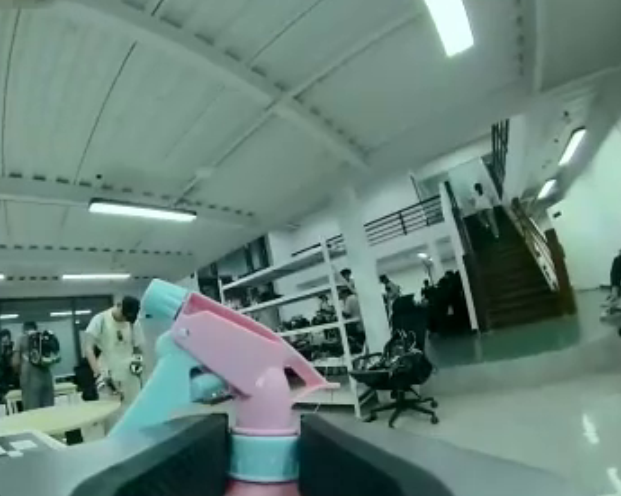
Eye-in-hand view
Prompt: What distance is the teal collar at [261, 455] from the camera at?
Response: 0.08 meters

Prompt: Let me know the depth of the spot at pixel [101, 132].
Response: 1.67 meters

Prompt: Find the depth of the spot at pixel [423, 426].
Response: 1.96 meters

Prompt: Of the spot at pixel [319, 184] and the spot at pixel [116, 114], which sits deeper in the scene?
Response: the spot at pixel [319, 184]

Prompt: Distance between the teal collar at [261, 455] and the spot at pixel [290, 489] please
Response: 0.02 meters

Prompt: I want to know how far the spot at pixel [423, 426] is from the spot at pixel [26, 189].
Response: 4.12 meters

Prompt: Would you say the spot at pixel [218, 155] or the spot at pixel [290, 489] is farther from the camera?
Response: the spot at pixel [218, 155]

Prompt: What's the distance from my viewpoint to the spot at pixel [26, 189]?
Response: 1.67 meters

